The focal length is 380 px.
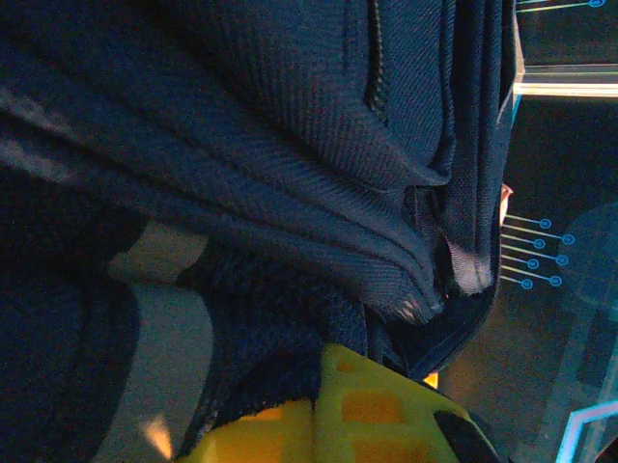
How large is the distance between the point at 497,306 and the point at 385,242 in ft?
2.221

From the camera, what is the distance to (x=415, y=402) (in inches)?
2.55

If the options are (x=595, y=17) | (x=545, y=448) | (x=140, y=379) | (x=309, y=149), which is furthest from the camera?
(x=545, y=448)

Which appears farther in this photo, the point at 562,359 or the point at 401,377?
the point at 562,359

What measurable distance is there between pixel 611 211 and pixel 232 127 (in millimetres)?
745

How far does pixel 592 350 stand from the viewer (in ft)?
1.938

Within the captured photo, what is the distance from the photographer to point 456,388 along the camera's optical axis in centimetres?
69.0

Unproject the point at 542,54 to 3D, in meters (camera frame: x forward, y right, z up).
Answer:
(0.630, 0.395, 0.300)

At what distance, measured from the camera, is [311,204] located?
0.073 meters

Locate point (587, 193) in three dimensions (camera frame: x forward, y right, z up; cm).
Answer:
(62.7, 47.0, 6.4)

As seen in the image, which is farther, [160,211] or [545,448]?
[545,448]

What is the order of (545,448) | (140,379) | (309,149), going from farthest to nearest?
(545,448) > (309,149) > (140,379)

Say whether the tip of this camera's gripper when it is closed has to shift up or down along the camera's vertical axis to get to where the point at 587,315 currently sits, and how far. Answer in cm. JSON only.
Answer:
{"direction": "down", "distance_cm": 10.3}

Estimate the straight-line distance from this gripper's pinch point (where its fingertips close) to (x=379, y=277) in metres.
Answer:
0.028

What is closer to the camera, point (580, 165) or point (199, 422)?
point (199, 422)

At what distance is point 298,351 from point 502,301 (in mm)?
707

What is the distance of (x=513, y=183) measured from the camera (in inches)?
27.27

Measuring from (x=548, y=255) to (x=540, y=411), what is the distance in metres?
0.261

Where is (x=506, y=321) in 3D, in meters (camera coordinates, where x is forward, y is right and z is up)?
(0.662, 0.351, -0.161)

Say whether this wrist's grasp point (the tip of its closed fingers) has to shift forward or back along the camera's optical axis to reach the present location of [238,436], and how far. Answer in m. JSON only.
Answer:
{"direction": "back", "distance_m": 0.035}

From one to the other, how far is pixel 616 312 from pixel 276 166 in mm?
723

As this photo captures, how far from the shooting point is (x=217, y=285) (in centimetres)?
6.3

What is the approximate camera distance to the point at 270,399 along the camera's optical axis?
0.057m

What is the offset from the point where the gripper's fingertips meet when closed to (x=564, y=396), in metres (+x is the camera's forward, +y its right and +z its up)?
(0.509, 0.412, -0.235)

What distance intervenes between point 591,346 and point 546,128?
1.249 ft

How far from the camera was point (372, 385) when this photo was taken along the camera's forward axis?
71 millimetres

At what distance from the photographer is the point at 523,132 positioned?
69.7 cm
